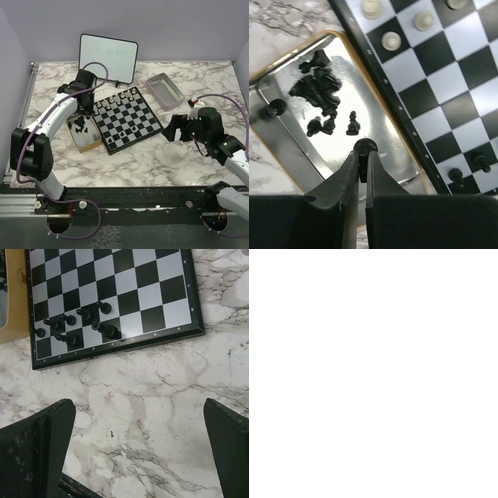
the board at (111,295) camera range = 31.9 cm
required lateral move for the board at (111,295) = Left
